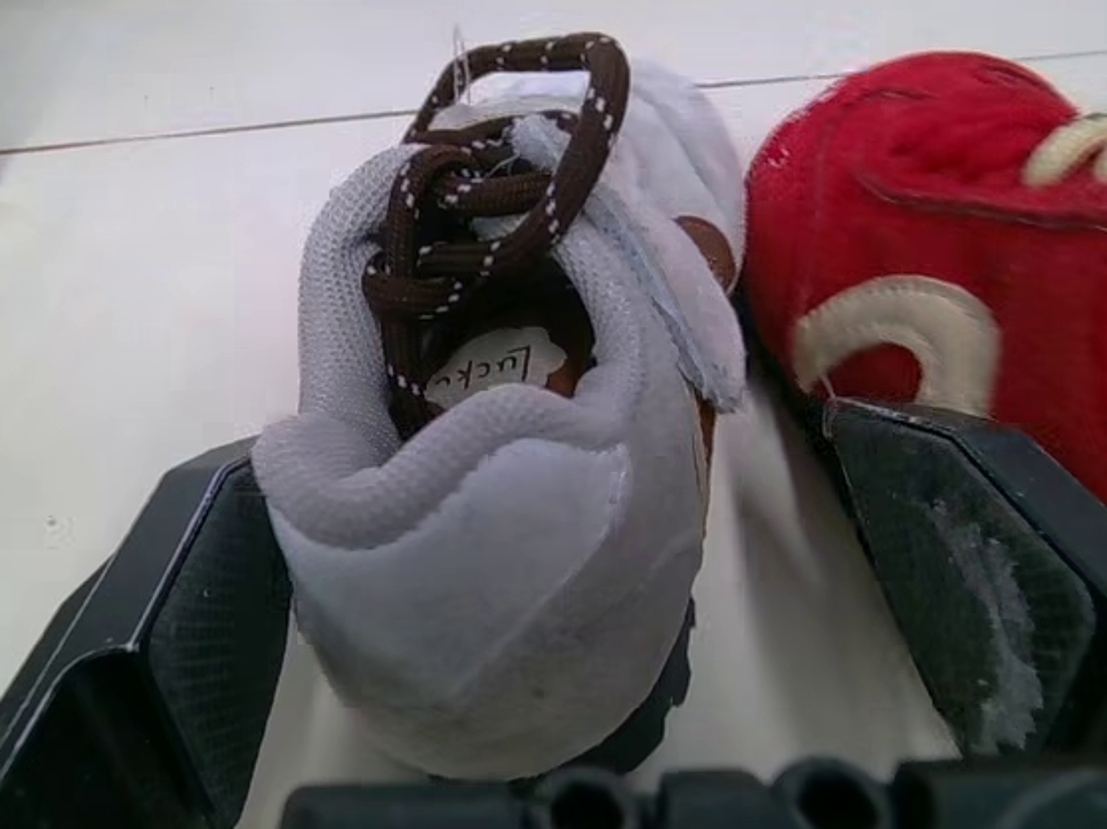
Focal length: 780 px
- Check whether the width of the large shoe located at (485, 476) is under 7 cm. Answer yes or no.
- Yes.
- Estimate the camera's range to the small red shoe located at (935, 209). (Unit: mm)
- Approximately 104 mm.
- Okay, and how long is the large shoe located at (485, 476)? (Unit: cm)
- Approximately 8.5 cm.
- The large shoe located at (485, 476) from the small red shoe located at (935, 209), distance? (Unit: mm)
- Approximately 80 mm.
